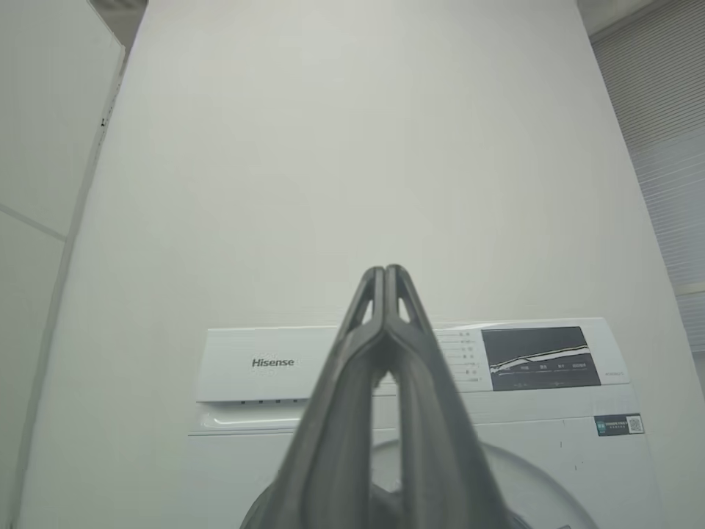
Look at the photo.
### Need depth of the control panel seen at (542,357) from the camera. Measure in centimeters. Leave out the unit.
50.7

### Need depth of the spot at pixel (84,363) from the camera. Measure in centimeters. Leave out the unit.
107.6

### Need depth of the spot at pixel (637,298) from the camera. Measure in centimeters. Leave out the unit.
86.1

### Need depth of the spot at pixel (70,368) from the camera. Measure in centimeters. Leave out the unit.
107.7

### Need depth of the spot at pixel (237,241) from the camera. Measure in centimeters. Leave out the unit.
119.9

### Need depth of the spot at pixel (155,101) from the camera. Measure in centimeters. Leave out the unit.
136.5

